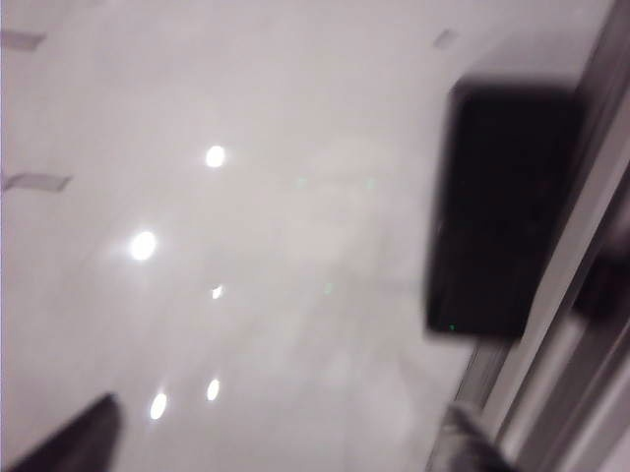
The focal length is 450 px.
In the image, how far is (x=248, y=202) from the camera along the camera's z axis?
0.258 metres

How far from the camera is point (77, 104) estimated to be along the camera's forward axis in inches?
9.36

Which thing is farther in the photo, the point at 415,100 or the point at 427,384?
the point at 427,384

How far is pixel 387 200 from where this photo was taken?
250 mm

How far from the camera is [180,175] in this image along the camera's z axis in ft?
0.831

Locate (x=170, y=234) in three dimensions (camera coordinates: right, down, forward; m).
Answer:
(-0.091, 0.000, 0.272)

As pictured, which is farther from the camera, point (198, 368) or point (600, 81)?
point (198, 368)

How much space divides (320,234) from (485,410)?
16.8 cm

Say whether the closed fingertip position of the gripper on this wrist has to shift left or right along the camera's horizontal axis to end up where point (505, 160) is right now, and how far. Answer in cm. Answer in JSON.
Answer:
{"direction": "right", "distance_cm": 9.1}

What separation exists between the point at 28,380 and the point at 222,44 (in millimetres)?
295

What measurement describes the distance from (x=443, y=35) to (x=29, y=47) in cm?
20.4

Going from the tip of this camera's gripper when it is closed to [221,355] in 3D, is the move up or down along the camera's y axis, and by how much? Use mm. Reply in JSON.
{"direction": "down", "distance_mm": 48}

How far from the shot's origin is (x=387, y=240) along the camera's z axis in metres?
0.262

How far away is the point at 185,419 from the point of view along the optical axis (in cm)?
35.2

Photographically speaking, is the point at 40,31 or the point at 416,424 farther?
the point at 416,424

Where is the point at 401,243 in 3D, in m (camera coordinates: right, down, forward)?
(0.047, 0.005, 0.262)

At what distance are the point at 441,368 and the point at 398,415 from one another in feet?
0.180

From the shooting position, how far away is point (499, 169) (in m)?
0.203

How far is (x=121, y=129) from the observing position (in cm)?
24.3

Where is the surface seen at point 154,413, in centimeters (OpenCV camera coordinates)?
(-13.0, 14.0, 35.2)

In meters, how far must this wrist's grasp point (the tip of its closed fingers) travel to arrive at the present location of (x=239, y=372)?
0.240

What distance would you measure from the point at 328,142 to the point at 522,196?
0.324ft

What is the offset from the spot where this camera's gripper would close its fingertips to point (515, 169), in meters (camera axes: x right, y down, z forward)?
(0.096, -0.066, 0.106)

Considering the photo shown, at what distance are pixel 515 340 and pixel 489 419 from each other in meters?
0.090

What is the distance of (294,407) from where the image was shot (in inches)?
13.18
